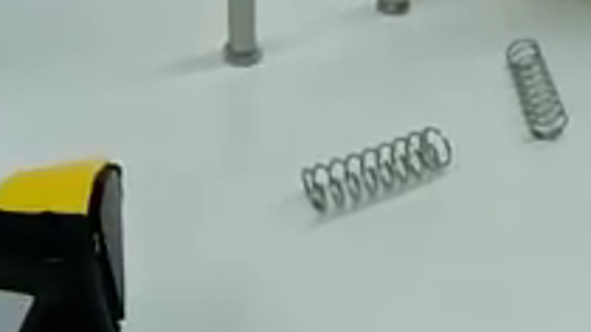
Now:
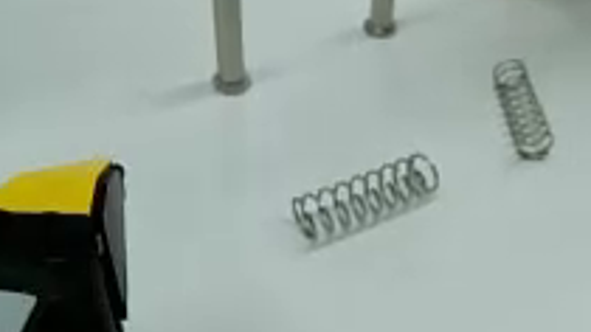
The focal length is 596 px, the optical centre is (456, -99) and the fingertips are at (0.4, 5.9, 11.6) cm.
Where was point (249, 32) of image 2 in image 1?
[261, 4]
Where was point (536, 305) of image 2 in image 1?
[546, 284]
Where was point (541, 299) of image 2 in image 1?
[552, 279]
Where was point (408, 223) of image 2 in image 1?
[419, 198]
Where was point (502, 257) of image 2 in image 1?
[513, 235]
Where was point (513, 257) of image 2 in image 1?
[524, 235]
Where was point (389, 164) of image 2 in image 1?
[402, 137]
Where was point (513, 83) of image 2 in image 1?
[527, 62]
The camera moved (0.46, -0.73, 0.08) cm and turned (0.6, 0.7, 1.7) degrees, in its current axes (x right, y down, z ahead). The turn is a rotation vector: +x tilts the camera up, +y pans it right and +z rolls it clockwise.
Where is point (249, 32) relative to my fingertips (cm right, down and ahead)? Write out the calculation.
Match in image 1: (261, 4)
Lens distortion: too large to triangulate
Depth by eye ≈ 28.0 cm
Right of the camera ≈ -10.3 cm
Down from the camera ≈ 6.5 cm
Offset = (right, down, depth) - fingertips = (-10.3, 6.5, 28.0) - (0.4, 5.9, 11.6) = (-10.7, 0.6, 16.4) cm
Between the fingers? no
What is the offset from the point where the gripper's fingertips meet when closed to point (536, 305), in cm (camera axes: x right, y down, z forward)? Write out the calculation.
Match in image 1: (546, 284)
Lens distortion: too large to triangulate
Depth by eye ≈ 15.6 cm
Right of the camera ≈ 2.5 cm
Down from the camera ≈ 12.8 cm
Offset = (right, down, depth) - fingertips = (2.5, 12.8, 15.6) - (0.4, 5.9, 11.6) = (2.1, 6.9, 4.0) cm
Between the fingers? no
